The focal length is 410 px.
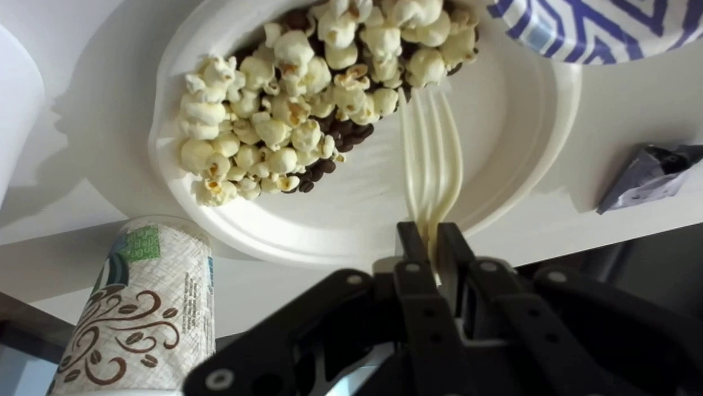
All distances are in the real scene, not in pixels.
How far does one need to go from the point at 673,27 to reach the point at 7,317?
2384 mm

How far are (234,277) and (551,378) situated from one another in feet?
0.969

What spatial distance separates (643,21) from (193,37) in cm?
18.2

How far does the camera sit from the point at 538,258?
38.1cm

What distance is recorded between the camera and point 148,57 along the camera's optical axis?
18.4cm

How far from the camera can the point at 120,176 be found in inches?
9.32

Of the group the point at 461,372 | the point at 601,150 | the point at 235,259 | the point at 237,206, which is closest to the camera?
the point at 461,372

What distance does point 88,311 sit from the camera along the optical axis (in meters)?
0.223

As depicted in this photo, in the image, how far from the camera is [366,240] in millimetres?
304

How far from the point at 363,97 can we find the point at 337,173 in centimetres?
7.9

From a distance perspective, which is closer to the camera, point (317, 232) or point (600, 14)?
point (600, 14)

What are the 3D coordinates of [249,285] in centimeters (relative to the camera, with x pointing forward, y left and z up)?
(35.1, 8.7, -7.4)

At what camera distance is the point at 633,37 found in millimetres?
169

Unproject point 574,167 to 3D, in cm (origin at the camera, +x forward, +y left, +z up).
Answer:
(28.4, -15.3, 2.1)

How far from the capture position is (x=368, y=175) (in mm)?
262

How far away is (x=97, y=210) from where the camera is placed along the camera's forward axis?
256 millimetres

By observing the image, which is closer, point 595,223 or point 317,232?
point 317,232

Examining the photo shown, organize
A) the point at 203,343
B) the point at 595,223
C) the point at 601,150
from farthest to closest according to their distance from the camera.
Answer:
the point at 595,223
the point at 601,150
the point at 203,343

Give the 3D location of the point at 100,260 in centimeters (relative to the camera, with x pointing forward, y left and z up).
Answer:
(29.6, 17.9, -4.4)

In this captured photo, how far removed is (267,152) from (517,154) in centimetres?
14.5

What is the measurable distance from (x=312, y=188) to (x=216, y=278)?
13.1cm

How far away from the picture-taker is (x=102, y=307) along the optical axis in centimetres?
21.9

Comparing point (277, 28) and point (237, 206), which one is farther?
point (237, 206)
